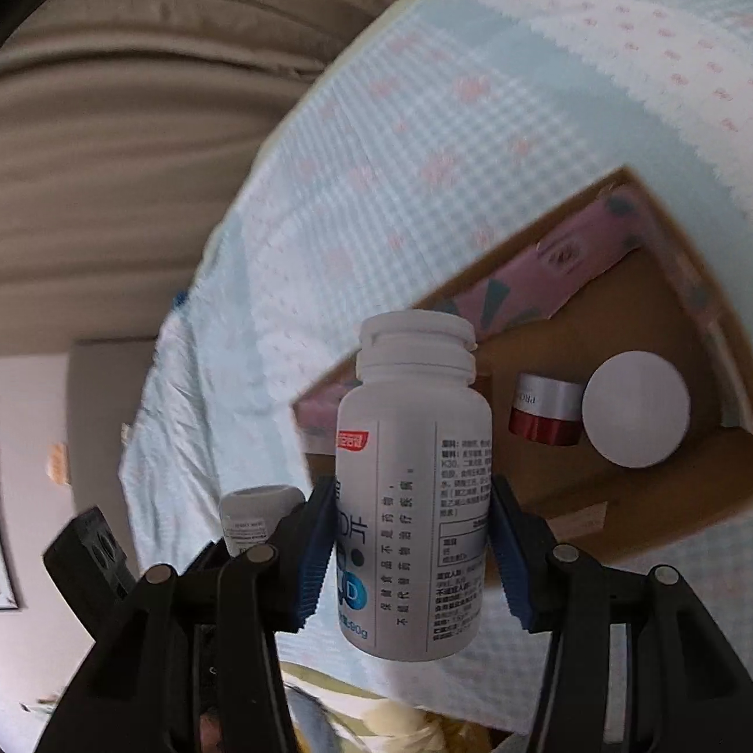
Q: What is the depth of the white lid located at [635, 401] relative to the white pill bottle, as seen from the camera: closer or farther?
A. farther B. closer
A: A. farther
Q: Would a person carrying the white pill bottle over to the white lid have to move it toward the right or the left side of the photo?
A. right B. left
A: A. right
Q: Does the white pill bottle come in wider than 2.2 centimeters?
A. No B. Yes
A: B. Yes
